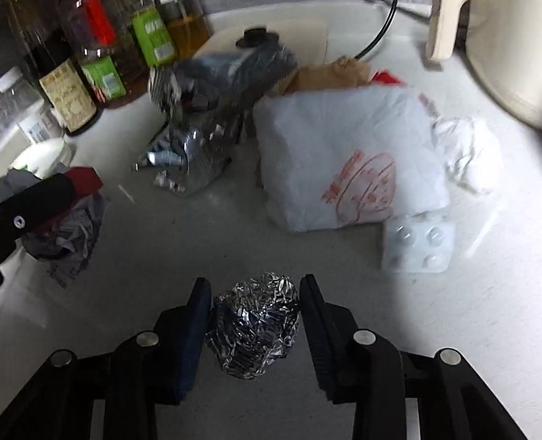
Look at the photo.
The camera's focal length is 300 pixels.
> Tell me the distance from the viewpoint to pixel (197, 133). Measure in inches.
About 6.5 inches.
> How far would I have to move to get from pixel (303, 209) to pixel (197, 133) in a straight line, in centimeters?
About 7.6 centimeters.
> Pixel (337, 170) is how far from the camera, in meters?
About 0.157 meters.
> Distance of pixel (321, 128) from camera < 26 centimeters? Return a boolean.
True
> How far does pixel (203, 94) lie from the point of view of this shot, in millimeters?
About 148 millimeters.
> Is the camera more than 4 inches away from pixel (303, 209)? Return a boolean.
True
